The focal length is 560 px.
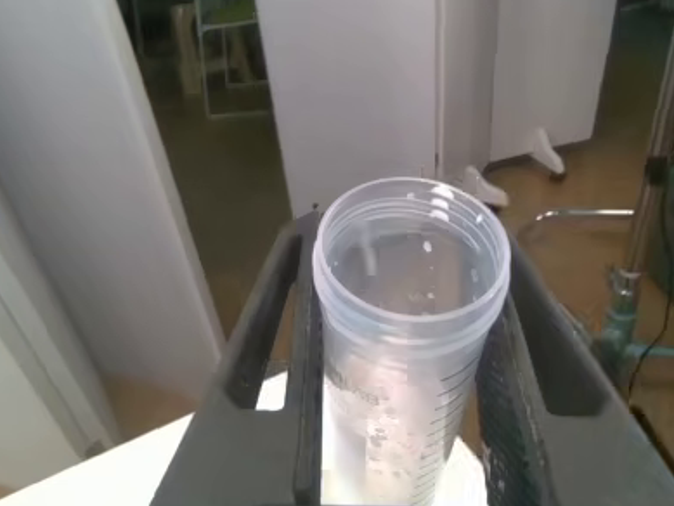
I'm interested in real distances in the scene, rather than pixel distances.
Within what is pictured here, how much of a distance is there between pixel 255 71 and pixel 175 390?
65.78 inches

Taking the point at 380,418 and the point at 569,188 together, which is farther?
the point at 569,188

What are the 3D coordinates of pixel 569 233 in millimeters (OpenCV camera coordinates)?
(647, -55, 1551)

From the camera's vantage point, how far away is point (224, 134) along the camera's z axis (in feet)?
7.568

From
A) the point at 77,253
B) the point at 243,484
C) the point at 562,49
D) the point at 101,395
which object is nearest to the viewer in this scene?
the point at 243,484

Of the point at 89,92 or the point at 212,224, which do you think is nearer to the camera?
the point at 89,92

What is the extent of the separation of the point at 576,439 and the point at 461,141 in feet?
5.105

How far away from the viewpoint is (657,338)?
1.227 meters

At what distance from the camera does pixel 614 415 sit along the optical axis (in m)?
0.078

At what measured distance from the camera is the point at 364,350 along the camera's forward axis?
0.329 ft

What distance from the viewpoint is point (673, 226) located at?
1278mm

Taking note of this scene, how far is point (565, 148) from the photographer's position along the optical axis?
193.5 centimetres

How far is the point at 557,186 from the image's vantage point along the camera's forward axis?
1.762 m

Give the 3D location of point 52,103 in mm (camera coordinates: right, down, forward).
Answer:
(-411, -217, 822)

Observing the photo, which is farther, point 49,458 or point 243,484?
point 49,458

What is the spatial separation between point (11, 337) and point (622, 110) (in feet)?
7.052

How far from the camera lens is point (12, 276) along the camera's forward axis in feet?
2.548

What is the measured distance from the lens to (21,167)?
87.0 cm

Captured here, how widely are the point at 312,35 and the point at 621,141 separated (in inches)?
50.03

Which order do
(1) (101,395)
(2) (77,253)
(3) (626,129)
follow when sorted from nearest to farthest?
(2) (77,253) < (1) (101,395) < (3) (626,129)

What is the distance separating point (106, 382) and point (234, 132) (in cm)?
130.3

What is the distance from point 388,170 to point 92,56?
821 millimetres

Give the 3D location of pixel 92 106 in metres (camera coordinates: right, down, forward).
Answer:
(-0.359, -0.215, 0.834)
